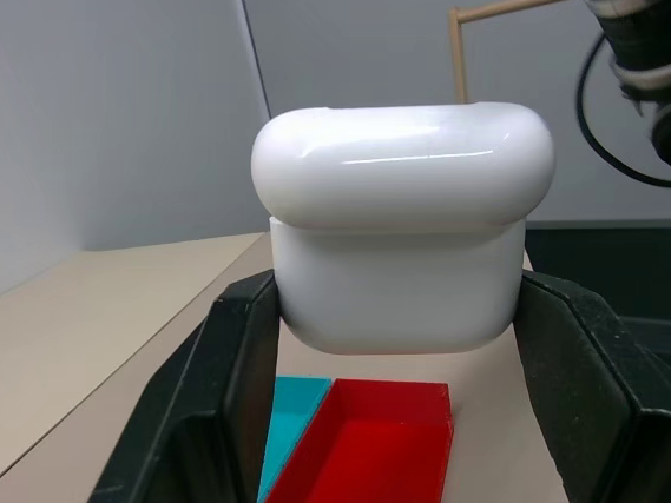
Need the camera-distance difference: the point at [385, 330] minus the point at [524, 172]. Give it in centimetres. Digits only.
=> 2.0
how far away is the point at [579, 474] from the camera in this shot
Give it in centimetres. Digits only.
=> 6.6
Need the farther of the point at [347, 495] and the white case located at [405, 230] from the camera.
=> point at [347, 495]
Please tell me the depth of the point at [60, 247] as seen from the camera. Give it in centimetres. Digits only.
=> 78.3
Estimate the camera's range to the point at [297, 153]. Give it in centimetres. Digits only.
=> 7.4
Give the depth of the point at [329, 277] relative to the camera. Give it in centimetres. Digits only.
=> 8.8
